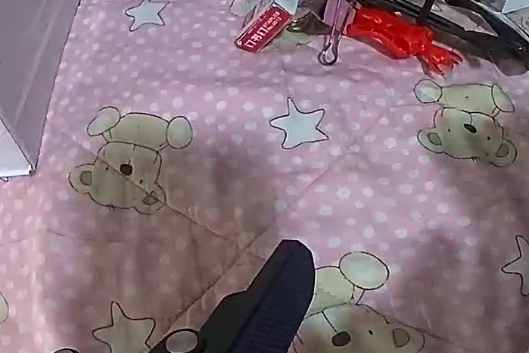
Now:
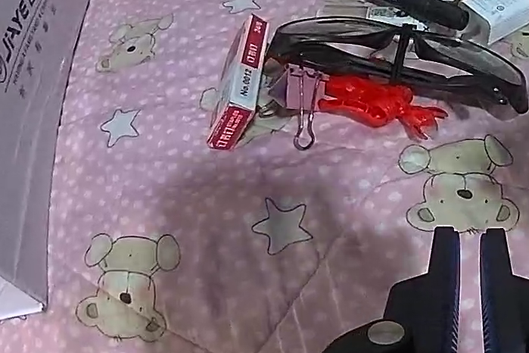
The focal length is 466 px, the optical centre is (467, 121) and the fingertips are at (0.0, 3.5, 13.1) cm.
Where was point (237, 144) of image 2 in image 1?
[264, 48]
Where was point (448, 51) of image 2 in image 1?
[471, 7]
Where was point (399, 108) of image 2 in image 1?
[420, 45]
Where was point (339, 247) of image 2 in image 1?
[352, 152]
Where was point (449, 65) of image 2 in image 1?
[470, 18]
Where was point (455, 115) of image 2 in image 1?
[467, 63]
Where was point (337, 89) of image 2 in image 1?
[366, 18]
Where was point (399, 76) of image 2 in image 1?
[425, 18]
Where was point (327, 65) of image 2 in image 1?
out of view
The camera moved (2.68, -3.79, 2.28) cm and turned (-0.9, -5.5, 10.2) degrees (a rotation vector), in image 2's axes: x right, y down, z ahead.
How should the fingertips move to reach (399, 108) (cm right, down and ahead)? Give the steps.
In image 1: (420, 45)
Lens distortion: small
Corrected for the turn = (420, 45) rotated by (0.9, 5.5, -10.2) degrees = (451, 44)
Shift in y = 44 − 108 = -64 px
Pixels from centre = 44 − 121 = -77 px
Depth = (focal length × move down − pixels from centre × move ahead) ÷ shift = (466 × (-3.79) − (-77) × 2.28) ÷ (-64) = (-1766.14 − (-175.56)) ÷ (-64) = -1590.58 ÷ (-64) = 24.9 cm
Right of the camera = (x − centre x) × depth ÷ focal length = (399 − 467) × 24.9 ÷ 466 = -3.6 cm
Down from the camera = (y − centre y) × depth ÷ focal length = (108 − 121) × 24.9 ÷ 466 = -0.7 cm
Offset = (right, down, depth) − fingertips = (-3.6, -0.7, 24.9) − (0.0, 3.5, 13.1) = (-3.6, -4.2, 11.8) cm
Between the fingers? no
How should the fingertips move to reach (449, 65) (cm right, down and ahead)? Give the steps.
In image 1: (470, 18)
Lens distortion: small
Corrected for the turn = (470, 18) rotated by (0.9, 5.5, -10.2) degrees = (496, 7)
Shift in y = 7 − 65 = -58 px
Pixels from centre = 7 − 121 = -114 px
Depth = (focal length × move down − pixels from centre × move ahead) ÷ shift = (466 × (-3.79) − (-114) × 2.28) ÷ (-58) = (-1766.14 − (-259.92)) ÷ (-58) = -1506.22 ÷ (-58) = 26.0 cm
Right of the camera = (x − centre x) × depth ÷ focal length = (449 − 467) × 26.0 ÷ 466 = -1.0 cm
Down from the camera = (y − centre y) × depth ÷ focal length = (65 − 121) × 26.0 ÷ 466 = -3.1 cm
Offset = (right, down, depth) − fingertips = (-1.0, -3.1, 26.0) − (0.0, 3.5, 13.1) = (-1.0, -6.6, 12.9) cm
Between the fingers? no
